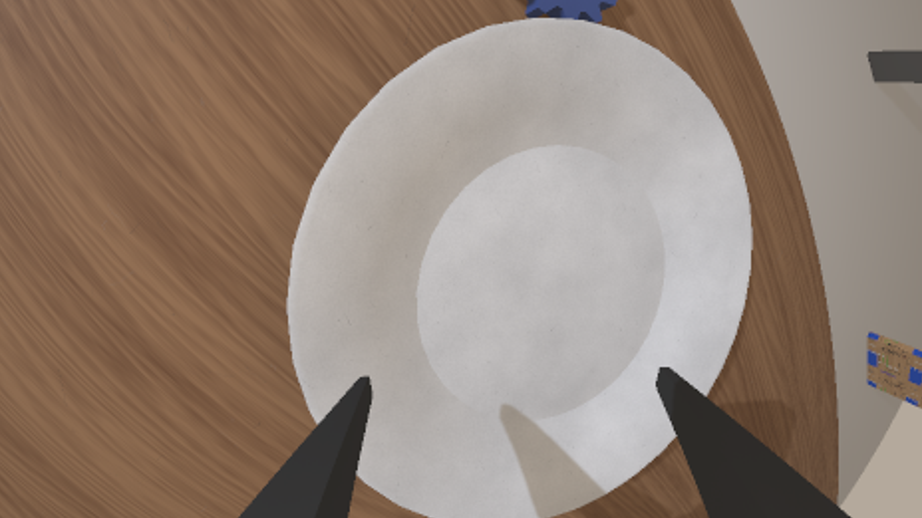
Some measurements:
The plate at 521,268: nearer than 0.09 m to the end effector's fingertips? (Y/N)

Y

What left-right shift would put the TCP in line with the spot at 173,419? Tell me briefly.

Should be 0.122 m to the left.

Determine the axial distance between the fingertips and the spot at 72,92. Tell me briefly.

0.019 m in the pointing direction.

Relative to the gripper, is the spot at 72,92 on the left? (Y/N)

Y

